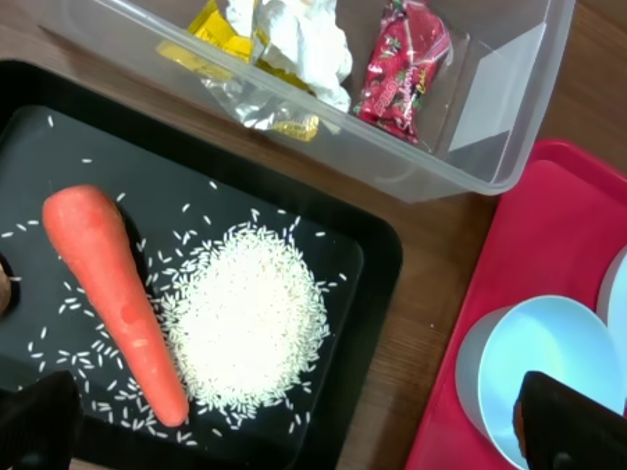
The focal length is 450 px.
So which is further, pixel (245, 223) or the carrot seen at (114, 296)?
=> pixel (245, 223)
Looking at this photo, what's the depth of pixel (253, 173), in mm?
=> 288 mm
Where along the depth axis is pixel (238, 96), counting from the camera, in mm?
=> 260 mm
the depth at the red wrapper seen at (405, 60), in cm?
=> 32.2 cm
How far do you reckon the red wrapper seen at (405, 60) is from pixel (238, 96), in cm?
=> 13.2 cm
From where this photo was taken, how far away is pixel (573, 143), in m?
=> 0.395 m
